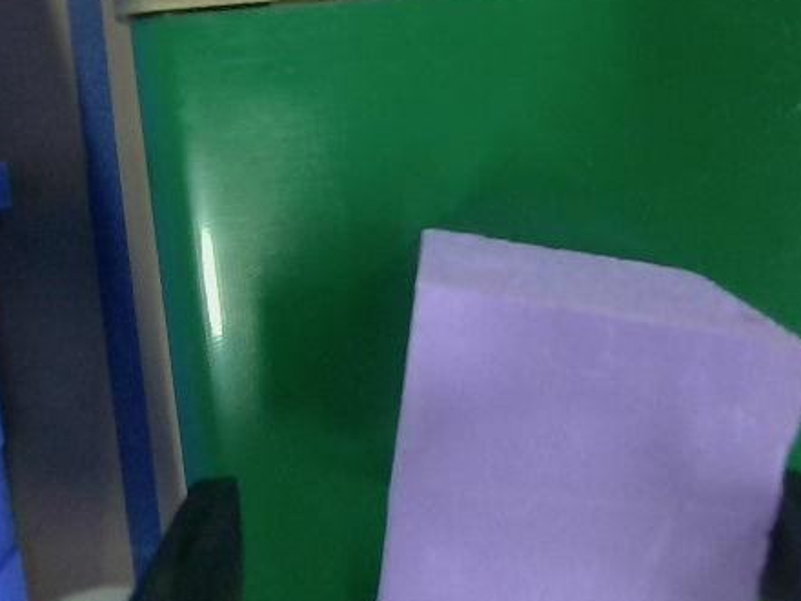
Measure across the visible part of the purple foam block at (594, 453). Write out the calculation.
Real size ≈ 6.0 cm
Edge pixels: (398, 428), (779, 477)
Apparent size = √((779 − 398)² + (477 − 428)²) = 384 px
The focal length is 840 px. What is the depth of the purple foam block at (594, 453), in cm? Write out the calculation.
Distance from the camera = focal length × real size ÷ apparent size = 840 × 6.0 ÷ 384 = 13.1 cm
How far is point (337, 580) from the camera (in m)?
0.191
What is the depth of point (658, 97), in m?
0.181
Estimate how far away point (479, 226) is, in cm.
18.4
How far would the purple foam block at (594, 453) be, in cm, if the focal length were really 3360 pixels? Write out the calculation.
Distance from the camera = focal length × real size ÷ apparent size = 3360 × 6.0 ÷ 384 = 52.5 cm
